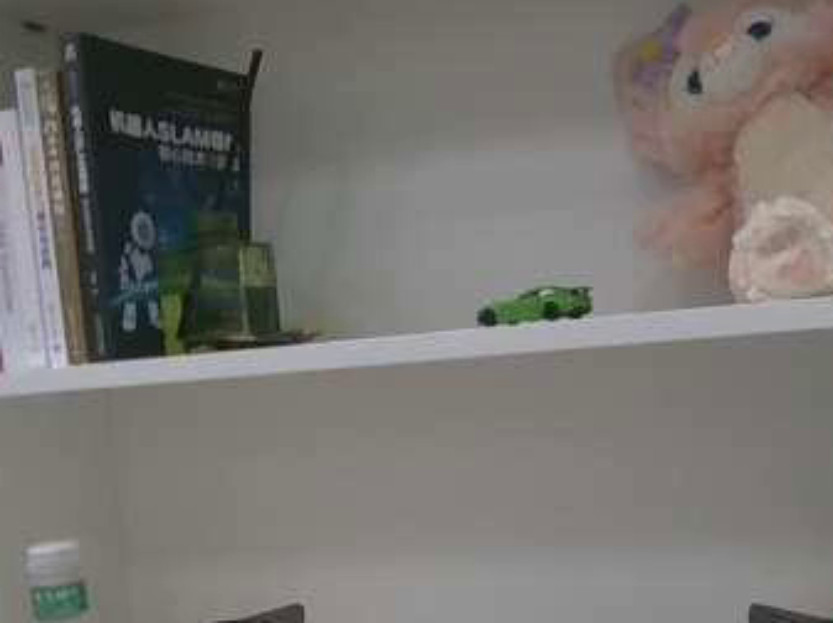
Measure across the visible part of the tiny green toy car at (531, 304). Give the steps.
Physical size ~ 7.9 cm
Opposite edges: (479, 309), (590, 300)
Size in the image = sqrt((590 - 479)**2 + (309 - 300)**2) = 111 px
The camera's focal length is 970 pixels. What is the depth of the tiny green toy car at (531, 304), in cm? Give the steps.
Distance from the camera = focal length * physical size / size in the image = 970 * 7.9 / 111 = 69.0 cm
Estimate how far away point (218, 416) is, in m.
0.963
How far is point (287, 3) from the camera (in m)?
0.896
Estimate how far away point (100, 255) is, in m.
0.765
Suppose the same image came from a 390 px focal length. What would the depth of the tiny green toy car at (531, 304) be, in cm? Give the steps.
Distance from the camera = focal length * physical size / size in the image = 390 * 7.9 / 111 = 27.8 cm
